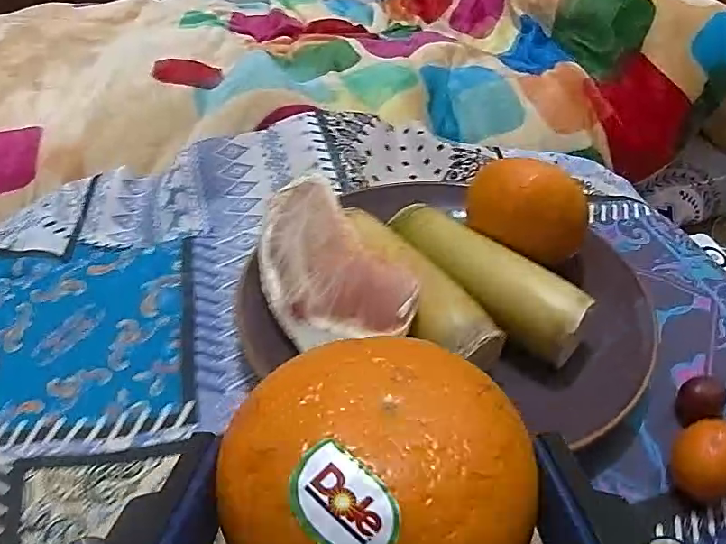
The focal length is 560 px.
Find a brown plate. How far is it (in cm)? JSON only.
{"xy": [621, 341], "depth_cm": 23.6}
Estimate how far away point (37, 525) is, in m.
0.171
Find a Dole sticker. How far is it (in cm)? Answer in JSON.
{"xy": [378, 485], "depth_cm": 8.3}
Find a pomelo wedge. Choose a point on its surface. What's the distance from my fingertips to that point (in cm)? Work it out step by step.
Where the fingertips would meet: at (378, 443), depth ≈ 13.1 cm
Pomelo wedge: at (333, 278), depth ≈ 22.4 cm
Forward = object depth - fingertip depth = 22.4 - 13.1 = 9.3 cm
Right of the fingertips ≈ -1.8 cm
Down from the fingertips ≈ -4.3 cm
Straight-line distance = sqrt(forward^2 + right^2 + down^2) = sqrt(9.3^2 + (-1.8)^2 + (-4.3)^2) = 10.4 cm
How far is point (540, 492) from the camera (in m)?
0.097
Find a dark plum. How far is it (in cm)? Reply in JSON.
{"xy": [700, 400], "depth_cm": 21.3}
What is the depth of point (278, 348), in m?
0.225
